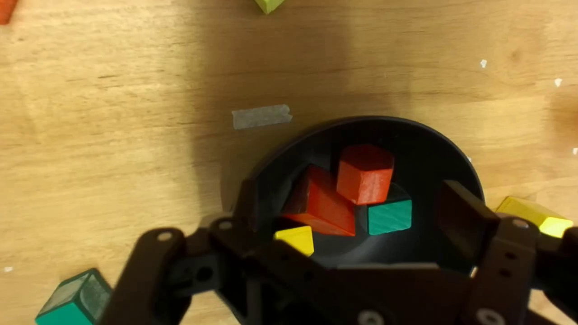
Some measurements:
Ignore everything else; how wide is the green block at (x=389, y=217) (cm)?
3.2
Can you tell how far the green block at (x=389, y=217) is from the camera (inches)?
9.2
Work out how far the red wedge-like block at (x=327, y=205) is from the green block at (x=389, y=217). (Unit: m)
0.047
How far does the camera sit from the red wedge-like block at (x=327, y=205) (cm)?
22.4
